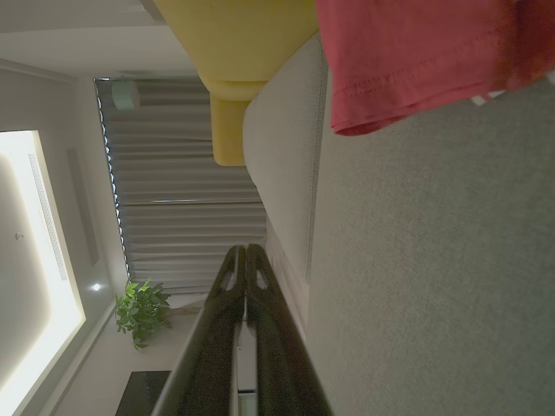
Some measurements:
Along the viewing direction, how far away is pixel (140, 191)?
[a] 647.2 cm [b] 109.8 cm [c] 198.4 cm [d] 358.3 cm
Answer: d
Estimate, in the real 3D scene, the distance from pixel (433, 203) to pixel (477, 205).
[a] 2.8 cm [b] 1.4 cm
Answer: a
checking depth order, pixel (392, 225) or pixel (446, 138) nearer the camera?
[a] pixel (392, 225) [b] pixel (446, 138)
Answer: b
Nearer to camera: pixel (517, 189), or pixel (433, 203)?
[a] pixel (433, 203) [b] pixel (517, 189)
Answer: b
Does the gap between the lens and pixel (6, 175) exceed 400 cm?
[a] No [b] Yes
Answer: a
